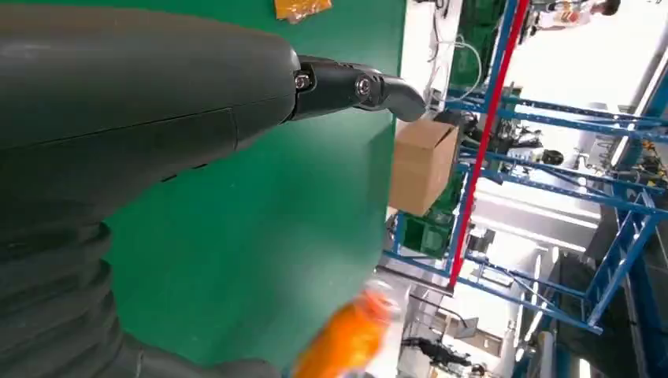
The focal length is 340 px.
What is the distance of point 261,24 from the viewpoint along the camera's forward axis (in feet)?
1.34

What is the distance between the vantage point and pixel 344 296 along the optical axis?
2.984ft

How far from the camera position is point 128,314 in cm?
33.4
